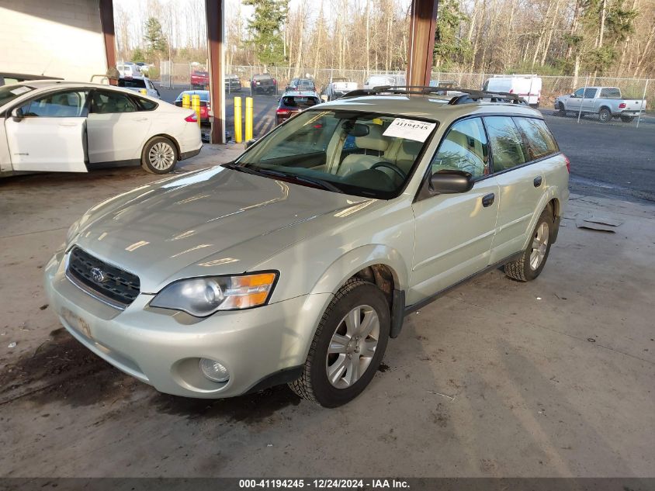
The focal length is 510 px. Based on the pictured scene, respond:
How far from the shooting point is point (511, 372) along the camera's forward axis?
3.33m

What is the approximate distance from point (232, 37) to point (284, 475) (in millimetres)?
76845

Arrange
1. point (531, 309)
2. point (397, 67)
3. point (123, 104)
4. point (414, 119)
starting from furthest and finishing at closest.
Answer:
1. point (397, 67)
2. point (123, 104)
3. point (531, 309)
4. point (414, 119)

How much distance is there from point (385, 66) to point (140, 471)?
62.0 meters

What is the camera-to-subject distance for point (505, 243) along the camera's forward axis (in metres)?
4.20

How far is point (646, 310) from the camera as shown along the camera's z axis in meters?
4.43

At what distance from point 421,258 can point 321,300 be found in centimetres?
97

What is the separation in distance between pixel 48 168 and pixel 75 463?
6082mm

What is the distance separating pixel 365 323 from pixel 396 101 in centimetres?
192

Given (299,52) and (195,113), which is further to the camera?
(299,52)

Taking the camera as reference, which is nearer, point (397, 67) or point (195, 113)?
point (195, 113)

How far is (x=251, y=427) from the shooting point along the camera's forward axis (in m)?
2.67

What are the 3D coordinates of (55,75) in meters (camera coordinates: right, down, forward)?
(-7.12, -4.45, 13.44)

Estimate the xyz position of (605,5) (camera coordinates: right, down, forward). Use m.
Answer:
(22.75, -19.61, 41.95)

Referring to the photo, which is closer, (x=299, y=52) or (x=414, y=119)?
(x=414, y=119)

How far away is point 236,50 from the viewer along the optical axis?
71008 mm

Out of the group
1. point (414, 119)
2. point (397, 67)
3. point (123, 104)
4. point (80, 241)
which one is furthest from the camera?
point (397, 67)

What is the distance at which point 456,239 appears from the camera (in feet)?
11.5

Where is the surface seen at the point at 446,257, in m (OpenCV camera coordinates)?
(0.81, 0.08, 3.47)

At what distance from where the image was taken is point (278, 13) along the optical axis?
55.0 meters

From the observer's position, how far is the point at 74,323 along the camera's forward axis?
105 inches

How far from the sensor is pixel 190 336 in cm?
227

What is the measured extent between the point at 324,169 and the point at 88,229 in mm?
1600
